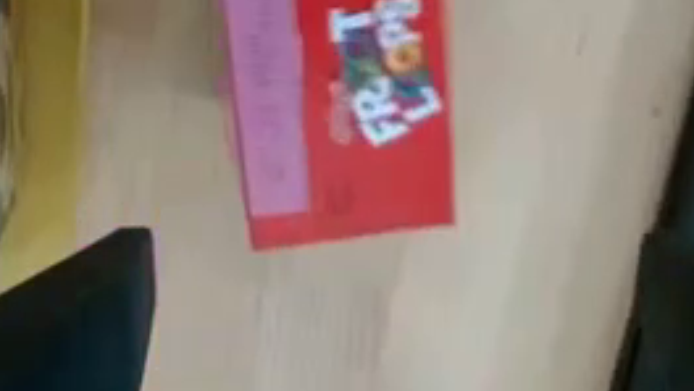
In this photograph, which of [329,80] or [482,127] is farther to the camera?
[482,127]

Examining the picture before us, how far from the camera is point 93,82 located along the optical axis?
0.27m

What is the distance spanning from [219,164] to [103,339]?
8.06 inches

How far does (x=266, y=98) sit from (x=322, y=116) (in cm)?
1.1

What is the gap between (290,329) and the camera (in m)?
0.32

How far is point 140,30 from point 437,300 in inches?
5.79

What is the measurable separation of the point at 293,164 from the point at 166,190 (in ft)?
0.44

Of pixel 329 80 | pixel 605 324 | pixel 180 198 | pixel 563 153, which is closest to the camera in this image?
pixel 329 80

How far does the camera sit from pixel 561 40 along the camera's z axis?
297 mm

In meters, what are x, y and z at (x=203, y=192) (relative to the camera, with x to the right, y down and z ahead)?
(-0.049, -0.001, 0.293)

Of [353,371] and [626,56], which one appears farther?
[353,371]

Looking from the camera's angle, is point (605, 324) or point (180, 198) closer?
point (180, 198)

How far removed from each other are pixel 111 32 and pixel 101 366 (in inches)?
7.84

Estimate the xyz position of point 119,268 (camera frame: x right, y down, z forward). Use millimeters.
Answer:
(-24, 8, 91)

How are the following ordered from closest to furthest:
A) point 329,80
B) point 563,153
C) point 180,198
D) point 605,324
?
1. point 329,80
2. point 180,198
3. point 563,153
4. point 605,324

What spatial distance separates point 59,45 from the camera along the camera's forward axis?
263mm

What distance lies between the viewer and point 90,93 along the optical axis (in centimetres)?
27.3

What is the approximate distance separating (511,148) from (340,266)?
0.245 feet

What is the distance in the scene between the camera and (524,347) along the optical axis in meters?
0.34

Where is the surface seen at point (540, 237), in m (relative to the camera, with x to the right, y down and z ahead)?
(0.072, 0.015, 0.324)

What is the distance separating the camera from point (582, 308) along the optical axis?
1.113 feet

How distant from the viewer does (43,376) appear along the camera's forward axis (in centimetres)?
7.4

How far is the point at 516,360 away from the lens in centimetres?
34.3
